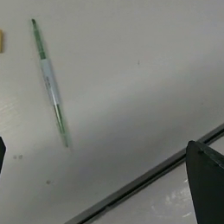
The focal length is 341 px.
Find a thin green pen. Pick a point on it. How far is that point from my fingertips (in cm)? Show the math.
Where the fingertips would meet: at (92, 145), depth ≈ 14.9 cm
Thin green pen: at (49, 80), depth ≈ 35.4 cm
Ahead = object depth − fingertip depth = 35.4 − 14.9 = 20.5 cm
Right of the fingertips ≈ -5.3 cm
Down from the fingertips ≈ -4.5 cm
Distance = √(ahead² + right² + down²) = √(20.5² + (-5.3)² + (-4.5)²) = 21.6 cm
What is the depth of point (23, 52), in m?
0.352
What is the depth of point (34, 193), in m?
0.344
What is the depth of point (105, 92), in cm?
36.9
